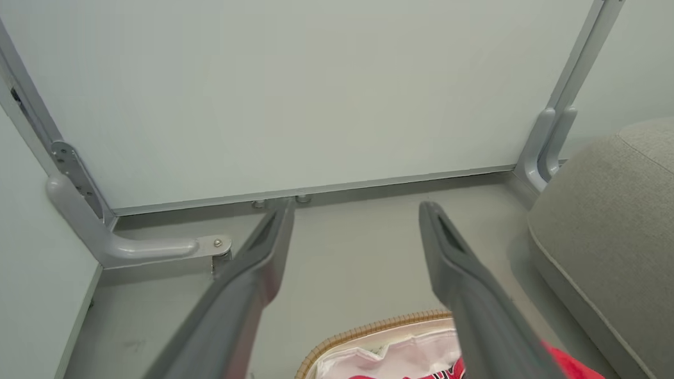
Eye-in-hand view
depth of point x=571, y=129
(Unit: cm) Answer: 76.2 centimetres
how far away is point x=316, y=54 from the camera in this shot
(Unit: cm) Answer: 51.4 centimetres
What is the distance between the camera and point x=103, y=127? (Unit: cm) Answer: 51.2 centimetres
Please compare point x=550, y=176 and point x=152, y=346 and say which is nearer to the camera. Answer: point x=152, y=346
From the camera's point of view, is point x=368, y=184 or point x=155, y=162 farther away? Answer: point x=368, y=184
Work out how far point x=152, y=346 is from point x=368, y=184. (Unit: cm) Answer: 50.8 centimetres
